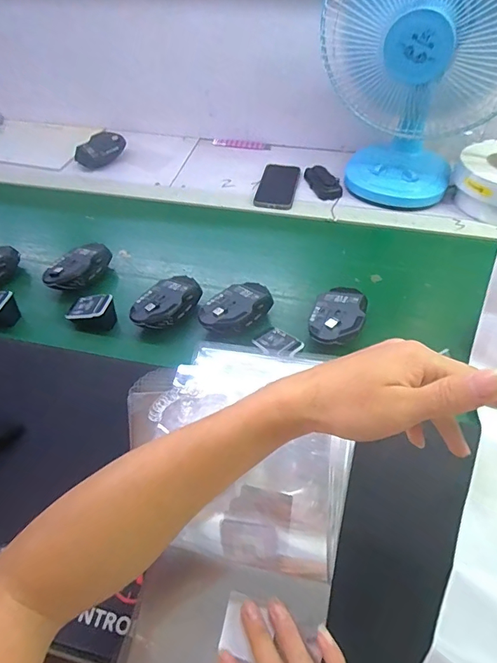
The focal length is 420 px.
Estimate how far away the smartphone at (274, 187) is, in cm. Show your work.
Edge pixels: (283, 165), (270, 209)
Real span parallel to the image plane ≈ 9.4 cm
Apparent span = sqrt((283 - 270)^2 + (209 - 165)^2) = 46 px
Distance = focal length * real span / apparent span = 420 * 9.4 / 46 = 85.8 cm
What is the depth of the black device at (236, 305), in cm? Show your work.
Edge pixels: (204, 328), (267, 288)
Real span parallel to the image plane ≈ 10.9 cm
Apparent span = sqrt((267 - 204)^2 + (328 - 288)^2) = 75 px
Distance = focal length * real span / apparent span = 420 * 10.9 / 75 = 61.0 cm
